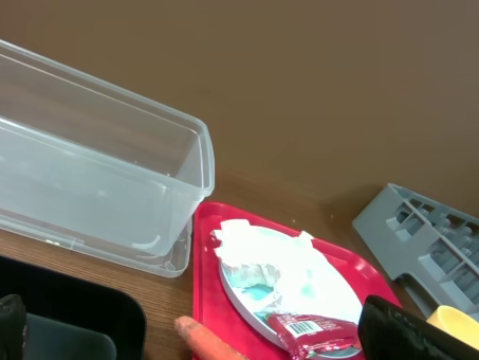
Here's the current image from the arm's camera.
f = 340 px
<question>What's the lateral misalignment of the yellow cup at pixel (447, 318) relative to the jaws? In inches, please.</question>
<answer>Probably 9.7in right.</answer>
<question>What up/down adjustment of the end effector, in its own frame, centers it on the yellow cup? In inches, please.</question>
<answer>Offset is 7.3in down.</answer>
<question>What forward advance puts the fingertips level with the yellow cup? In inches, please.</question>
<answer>6.9in.</answer>
